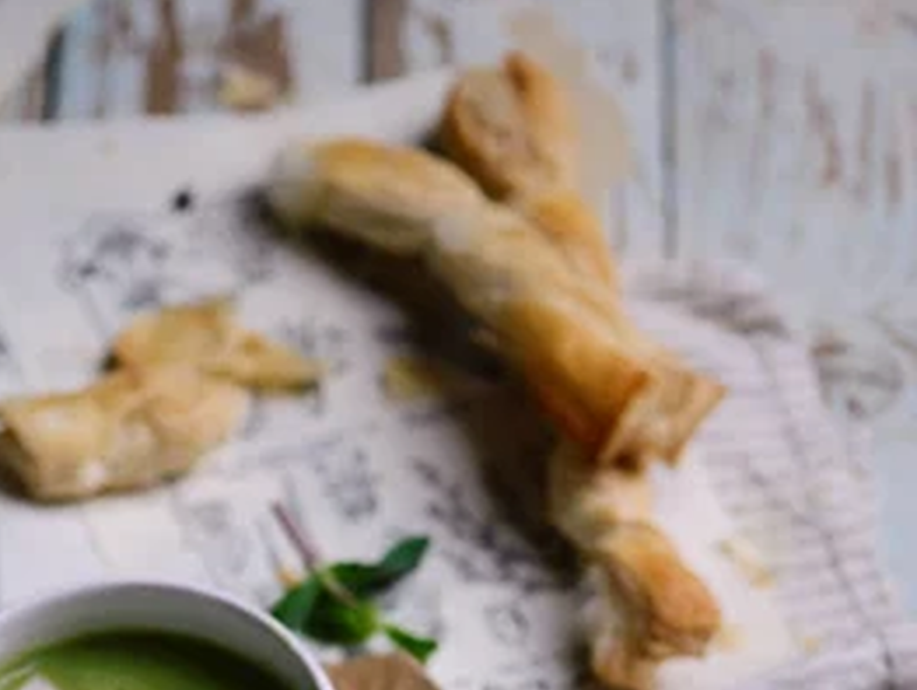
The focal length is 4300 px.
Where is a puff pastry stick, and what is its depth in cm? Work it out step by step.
Location: (586, 495)
Endpoints: (502, 68), (649, 684)
Apparent size = sqrt((649 - 502)**2 + (684 - 68)**2) = 633 px
Actual size ~ 15.6 cm
Depth = focal length * actual size / apparent size = 4300 * 15.6 / 633 = 106.0 cm
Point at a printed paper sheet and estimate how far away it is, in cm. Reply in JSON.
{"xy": [330, 457], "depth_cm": 109.8}
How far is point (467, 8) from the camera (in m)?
1.205
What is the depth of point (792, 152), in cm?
117.1
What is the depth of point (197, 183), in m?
1.153
